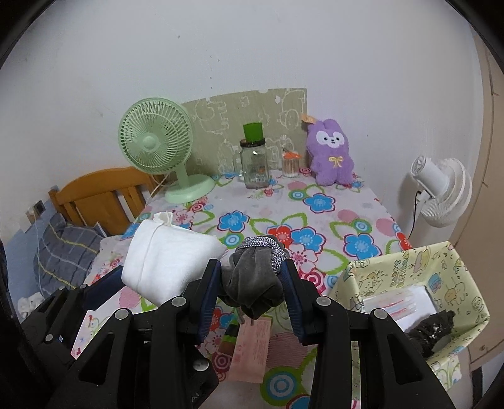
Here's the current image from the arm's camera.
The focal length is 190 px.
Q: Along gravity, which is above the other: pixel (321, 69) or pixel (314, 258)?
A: Pixel (321, 69)
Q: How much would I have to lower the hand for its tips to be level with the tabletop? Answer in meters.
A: Roughly 0.167 m
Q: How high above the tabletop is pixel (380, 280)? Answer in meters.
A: Roughly 0.062 m
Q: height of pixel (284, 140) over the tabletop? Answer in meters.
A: Roughly 0.102 m
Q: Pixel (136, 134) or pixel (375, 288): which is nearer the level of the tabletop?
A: Pixel (375, 288)
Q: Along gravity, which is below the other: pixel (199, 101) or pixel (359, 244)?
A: Pixel (359, 244)
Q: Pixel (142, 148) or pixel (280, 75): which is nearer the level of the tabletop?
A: Pixel (142, 148)
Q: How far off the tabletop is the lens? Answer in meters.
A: Roughly 0.271 m
